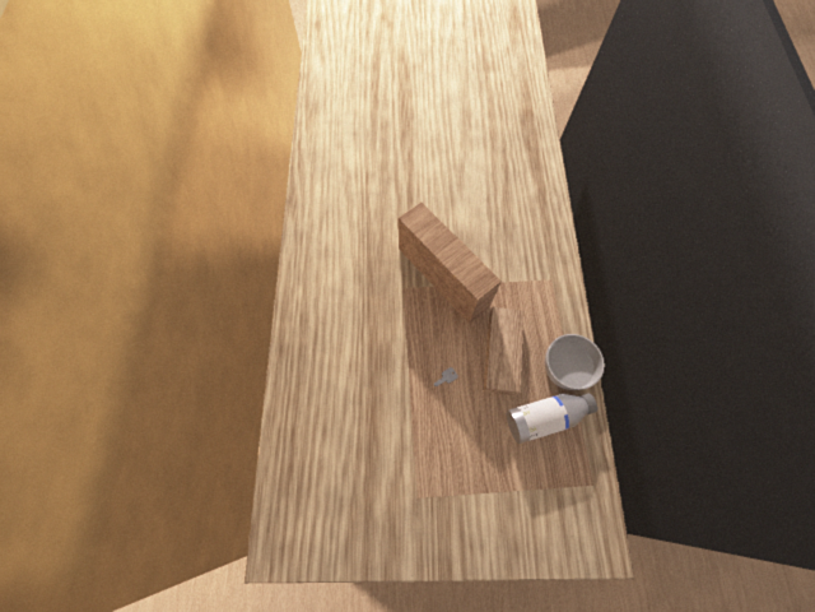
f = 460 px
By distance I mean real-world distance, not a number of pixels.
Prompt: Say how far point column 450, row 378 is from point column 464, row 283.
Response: 160 mm

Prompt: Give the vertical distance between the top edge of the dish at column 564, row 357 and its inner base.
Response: 26 mm

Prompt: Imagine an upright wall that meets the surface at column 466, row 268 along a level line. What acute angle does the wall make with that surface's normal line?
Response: 0°

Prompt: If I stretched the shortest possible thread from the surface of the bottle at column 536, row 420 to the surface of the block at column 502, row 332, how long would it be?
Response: 20 mm

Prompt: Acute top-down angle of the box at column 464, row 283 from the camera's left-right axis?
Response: 50°

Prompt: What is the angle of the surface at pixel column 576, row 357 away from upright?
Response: 90°

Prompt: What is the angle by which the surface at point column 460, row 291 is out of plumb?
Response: 1°

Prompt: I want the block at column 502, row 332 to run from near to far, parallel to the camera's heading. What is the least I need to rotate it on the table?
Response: 8°

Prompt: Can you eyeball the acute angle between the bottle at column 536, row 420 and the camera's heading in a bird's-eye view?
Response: 73°

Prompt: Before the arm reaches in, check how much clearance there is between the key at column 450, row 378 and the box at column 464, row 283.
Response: 84 mm

